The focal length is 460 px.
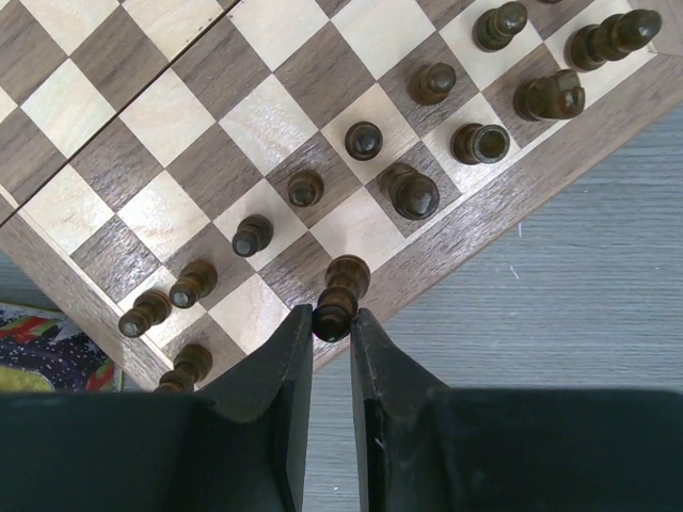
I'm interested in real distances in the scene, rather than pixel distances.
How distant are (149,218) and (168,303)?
3.9cm

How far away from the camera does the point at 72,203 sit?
0.201 m

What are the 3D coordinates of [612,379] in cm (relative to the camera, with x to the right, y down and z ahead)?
(14.5, 6.6, 24.6)

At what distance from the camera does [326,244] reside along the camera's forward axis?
204mm

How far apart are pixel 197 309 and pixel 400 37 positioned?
14.6 cm

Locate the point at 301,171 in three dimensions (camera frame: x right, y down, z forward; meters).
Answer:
(-0.017, -0.036, 0.196)

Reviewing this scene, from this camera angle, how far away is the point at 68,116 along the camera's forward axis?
0.631 ft

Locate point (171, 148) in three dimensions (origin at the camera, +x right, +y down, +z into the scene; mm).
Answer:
(-72, -45, 195)

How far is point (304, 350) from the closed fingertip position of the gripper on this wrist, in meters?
0.042

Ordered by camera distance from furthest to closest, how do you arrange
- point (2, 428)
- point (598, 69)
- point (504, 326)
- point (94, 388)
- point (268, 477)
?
point (504, 326) > point (94, 388) > point (598, 69) > point (268, 477) > point (2, 428)

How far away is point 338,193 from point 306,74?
0.164ft

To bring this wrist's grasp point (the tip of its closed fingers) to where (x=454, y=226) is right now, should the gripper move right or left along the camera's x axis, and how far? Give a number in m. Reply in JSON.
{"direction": "right", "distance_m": 0.053}

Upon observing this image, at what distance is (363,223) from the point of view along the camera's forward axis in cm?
20.2

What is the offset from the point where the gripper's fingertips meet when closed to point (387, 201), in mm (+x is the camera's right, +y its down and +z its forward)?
(24, -44, 51)

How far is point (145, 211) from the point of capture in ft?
0.660

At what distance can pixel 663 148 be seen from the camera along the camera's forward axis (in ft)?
0.715

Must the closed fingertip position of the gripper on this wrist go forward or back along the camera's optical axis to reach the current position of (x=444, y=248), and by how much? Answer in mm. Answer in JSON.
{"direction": "forward", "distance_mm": 56}

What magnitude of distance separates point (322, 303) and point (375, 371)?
0.058m

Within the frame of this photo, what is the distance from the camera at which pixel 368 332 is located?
0.115 metres

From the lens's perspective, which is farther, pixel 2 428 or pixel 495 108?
pixel 495 108

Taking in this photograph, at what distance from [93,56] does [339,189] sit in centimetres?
11.4

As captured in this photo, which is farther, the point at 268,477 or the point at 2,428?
the point at 268,477

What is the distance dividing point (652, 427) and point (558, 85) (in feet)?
0.494

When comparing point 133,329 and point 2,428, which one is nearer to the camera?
point 2,428

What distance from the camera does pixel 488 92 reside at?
0.620 ft

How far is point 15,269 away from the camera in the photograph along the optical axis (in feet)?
0.770

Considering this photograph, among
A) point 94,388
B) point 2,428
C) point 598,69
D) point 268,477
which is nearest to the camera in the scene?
point 2,428
